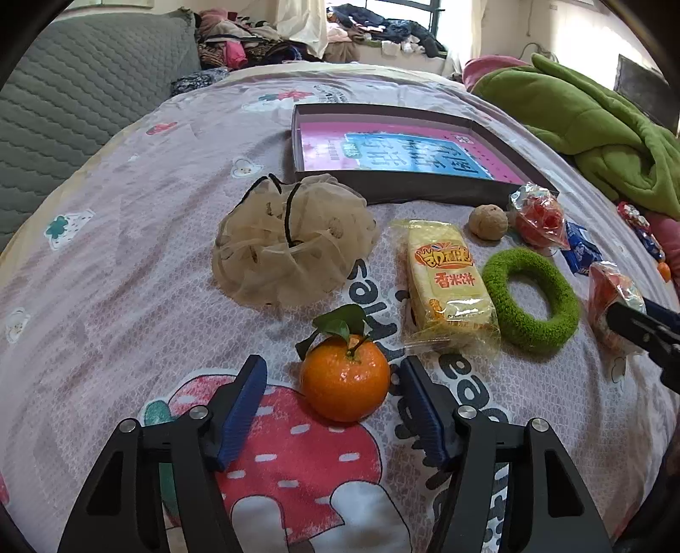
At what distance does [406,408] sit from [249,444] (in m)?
0.071

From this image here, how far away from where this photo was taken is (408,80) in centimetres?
59.4

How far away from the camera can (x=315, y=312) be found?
13.9cm

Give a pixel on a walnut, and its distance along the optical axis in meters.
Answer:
(488,221), 0.166 meters

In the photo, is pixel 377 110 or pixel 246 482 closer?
pixel 246 482

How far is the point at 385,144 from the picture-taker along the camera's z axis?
0.934 feet

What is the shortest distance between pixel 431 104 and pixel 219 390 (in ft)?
2.086

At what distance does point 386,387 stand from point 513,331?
7.6 centimetres

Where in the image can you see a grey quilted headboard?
(63, 105)

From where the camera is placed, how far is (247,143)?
0.274 m

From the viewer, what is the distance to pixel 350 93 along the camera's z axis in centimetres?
45.0

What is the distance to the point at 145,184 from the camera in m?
0.220

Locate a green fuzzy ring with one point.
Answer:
(530, 296)

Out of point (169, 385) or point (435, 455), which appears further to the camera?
point (169, 385)

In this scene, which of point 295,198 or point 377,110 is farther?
point 377,110

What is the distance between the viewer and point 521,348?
4.61 inches

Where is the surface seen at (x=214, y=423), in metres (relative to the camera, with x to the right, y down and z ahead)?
(-0.039, 0.042, 0.070)

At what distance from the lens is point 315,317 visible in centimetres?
13.7

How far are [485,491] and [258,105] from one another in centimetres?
55.0

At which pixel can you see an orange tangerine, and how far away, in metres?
[344,376], 0.098 metres

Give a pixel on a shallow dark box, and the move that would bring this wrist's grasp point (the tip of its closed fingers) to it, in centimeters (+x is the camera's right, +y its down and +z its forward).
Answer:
(408, 192), offset (6.1, -11.7, 7.1)

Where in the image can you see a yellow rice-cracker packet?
(446, 276)

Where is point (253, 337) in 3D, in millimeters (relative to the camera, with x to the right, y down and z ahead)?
(-42, 23, 128)
